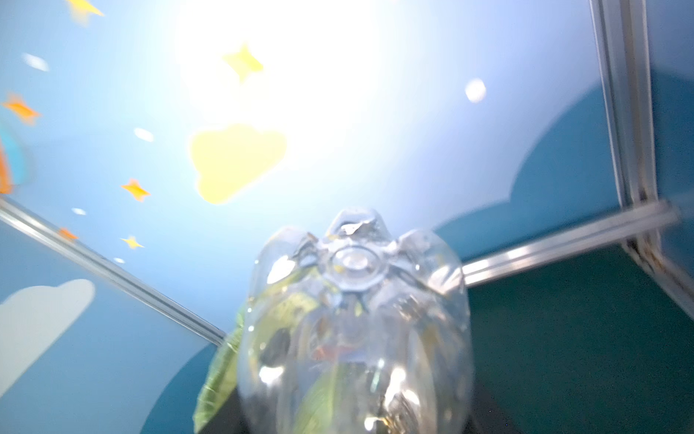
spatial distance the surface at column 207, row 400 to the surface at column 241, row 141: 42.5cm.
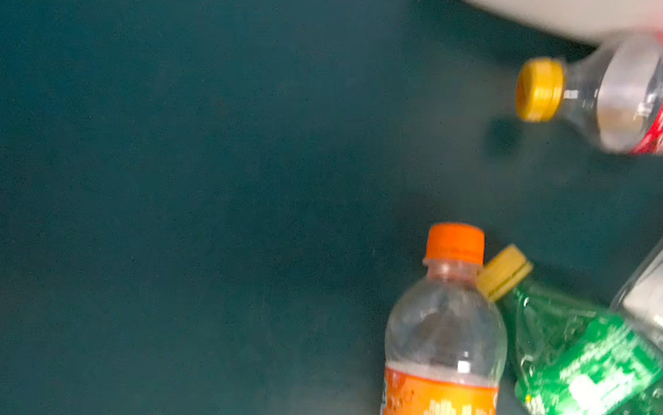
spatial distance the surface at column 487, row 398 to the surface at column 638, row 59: 17.7cm.
